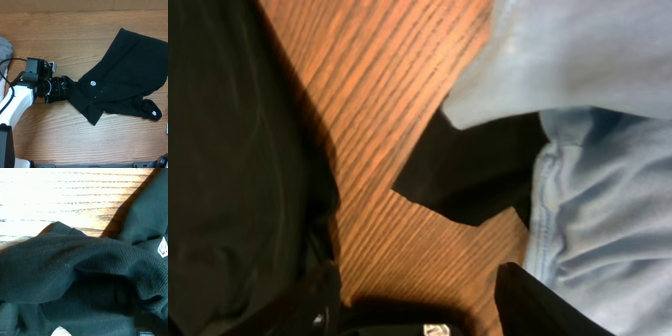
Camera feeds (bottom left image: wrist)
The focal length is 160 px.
### Estimate depth: the white logo located at x=163, y=247.
(A) 44 cm
(B) 28 cm
(C) 11 cm
(D) 18 cm
D

### What direction, left or right, puts the gripper in line with the white logo located at x=163, y=247?
(A) right
(B) left
A

